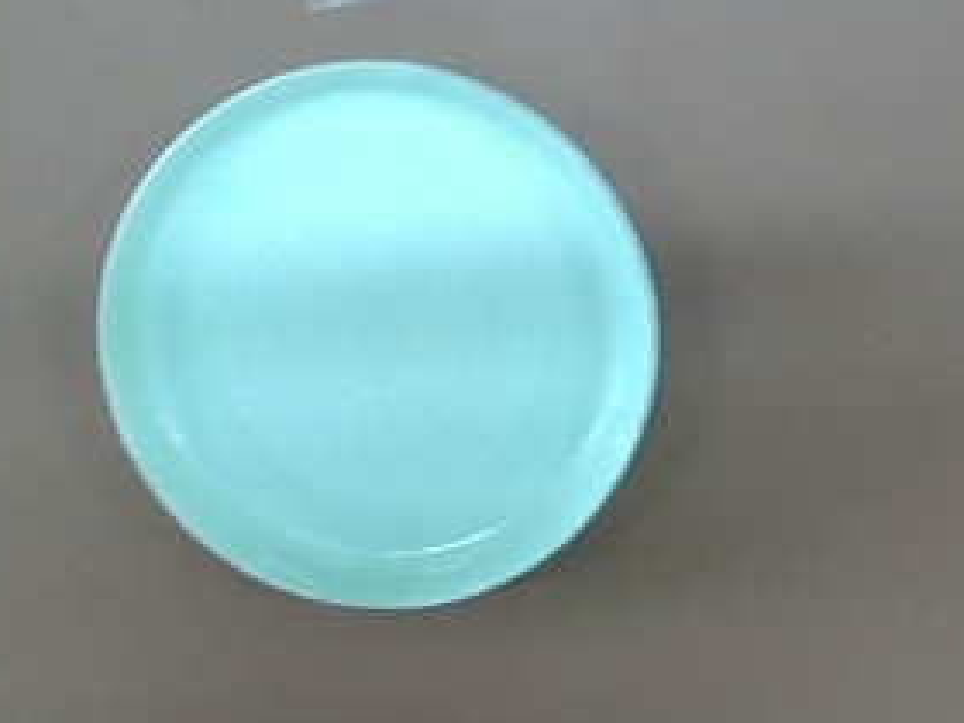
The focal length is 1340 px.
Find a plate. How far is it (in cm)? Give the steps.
Pixel: (380, 308)
Endpoints: (98, 335), (659, 335)
Size in pixels = 659 - 98 = 561 px
Actual size ≈ 18.7 cm
Depth = focal length · actual size / size in pixels = 1340 · 18.7 / 561 = 44.7 cm
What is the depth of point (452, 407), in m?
0.47
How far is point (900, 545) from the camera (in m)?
0.49
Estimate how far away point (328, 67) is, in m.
0.42
